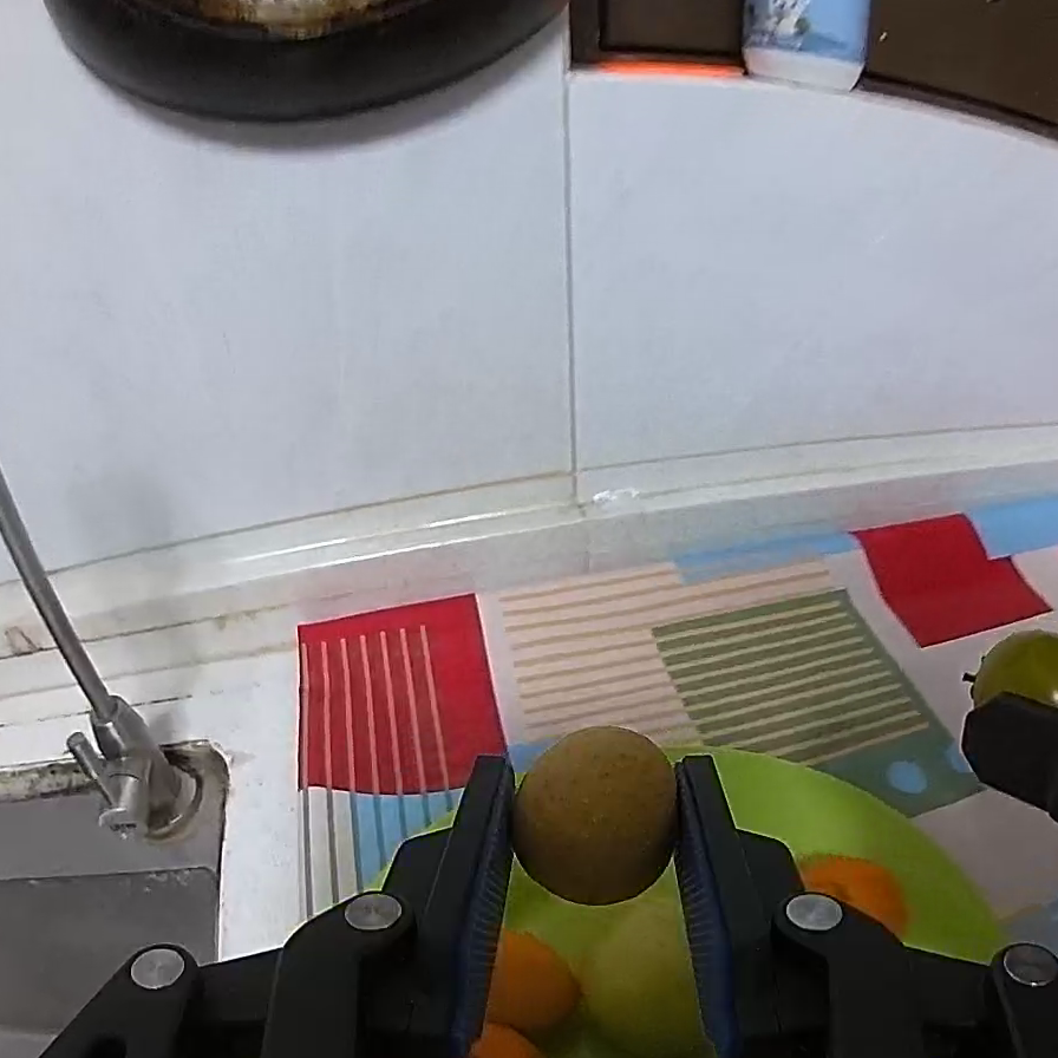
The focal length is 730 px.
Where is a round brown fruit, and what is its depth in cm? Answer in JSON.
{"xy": [594, 816], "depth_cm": 10.4}
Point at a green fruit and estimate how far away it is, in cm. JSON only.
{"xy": [1037, 670], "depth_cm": 11.7}
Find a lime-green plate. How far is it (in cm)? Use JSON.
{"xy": [848, 817], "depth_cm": 23.7}
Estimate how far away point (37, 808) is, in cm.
26.5
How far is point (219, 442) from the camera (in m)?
0.286
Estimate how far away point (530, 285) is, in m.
0.284
